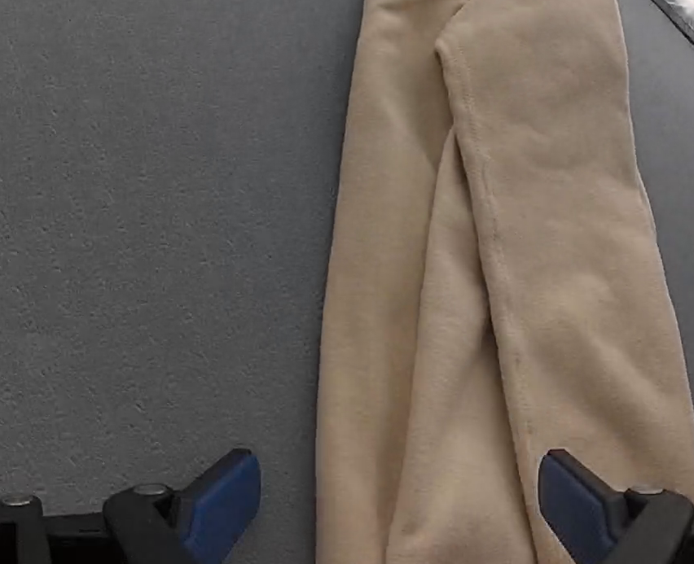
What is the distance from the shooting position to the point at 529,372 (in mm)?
205

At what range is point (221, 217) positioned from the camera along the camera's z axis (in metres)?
0.188

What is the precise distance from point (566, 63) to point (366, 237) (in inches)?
6.26

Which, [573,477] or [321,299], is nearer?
[573,477]

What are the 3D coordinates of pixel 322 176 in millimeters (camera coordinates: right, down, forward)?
(-9, -38, 217)

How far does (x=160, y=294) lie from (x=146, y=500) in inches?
3.13

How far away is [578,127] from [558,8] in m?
0.073

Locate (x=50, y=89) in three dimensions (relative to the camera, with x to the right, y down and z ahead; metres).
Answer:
(-0.096, -0.062, 0.172)

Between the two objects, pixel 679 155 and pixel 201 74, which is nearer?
pixel 201 74

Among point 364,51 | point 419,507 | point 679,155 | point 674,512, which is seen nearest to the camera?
point 674,512

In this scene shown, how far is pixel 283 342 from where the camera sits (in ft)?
0.603

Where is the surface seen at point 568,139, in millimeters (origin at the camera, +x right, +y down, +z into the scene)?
(101, -67, 264)

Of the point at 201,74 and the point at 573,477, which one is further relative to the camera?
the point at 201,74

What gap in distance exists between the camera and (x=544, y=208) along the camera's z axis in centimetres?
24.2

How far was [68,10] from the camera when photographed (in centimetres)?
18.5

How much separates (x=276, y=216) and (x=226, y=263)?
0.026m

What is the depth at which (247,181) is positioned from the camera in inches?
7.82

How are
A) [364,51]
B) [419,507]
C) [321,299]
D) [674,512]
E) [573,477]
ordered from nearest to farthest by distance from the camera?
[674,512]
[573,477]
[419,507]
[321,299]
[364,51]

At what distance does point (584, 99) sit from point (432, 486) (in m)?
0.212

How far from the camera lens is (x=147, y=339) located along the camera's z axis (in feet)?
0.530

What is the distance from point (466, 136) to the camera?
228mm

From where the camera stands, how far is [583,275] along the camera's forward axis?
0.772 feet

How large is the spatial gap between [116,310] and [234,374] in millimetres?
38
